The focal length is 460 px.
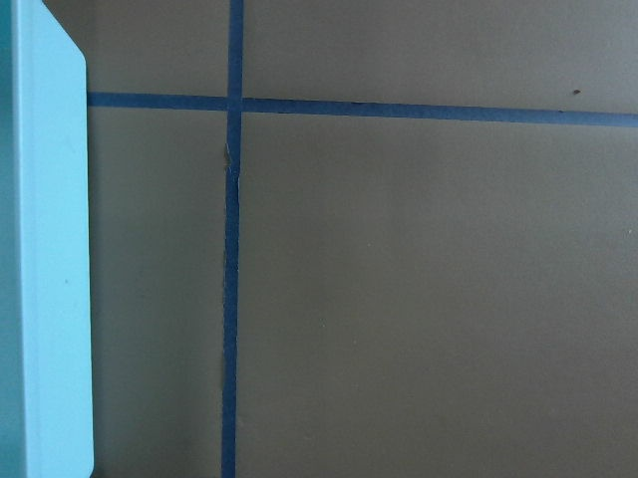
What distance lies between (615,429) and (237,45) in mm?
408

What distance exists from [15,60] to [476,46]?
293mm

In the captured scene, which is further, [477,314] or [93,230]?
[477,314]

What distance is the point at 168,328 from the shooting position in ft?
1.078

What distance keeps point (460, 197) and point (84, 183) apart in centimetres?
26.3

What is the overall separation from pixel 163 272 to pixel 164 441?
0.400 ft

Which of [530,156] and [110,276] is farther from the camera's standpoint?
[530,156]

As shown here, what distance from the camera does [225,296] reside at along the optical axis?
13.03 inches

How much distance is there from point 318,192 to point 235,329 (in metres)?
0.115

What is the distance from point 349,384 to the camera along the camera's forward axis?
34.0 centimetres

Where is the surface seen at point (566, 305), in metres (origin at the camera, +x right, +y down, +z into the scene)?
(0.188, 0.052, 0.351)

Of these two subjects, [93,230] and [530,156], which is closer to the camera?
[93,230]

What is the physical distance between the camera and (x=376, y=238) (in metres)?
0.338

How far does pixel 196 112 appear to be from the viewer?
1.068 ft

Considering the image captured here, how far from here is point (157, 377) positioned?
1.078 ft

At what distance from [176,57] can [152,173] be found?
0.084 m

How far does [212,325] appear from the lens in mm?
331

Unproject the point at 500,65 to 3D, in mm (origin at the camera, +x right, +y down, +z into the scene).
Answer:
(134, -128, 342)

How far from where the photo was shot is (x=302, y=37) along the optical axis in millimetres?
330

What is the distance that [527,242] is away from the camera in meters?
0.348

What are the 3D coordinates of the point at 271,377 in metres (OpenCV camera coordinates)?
(-0.035, 0.102, 0.335)
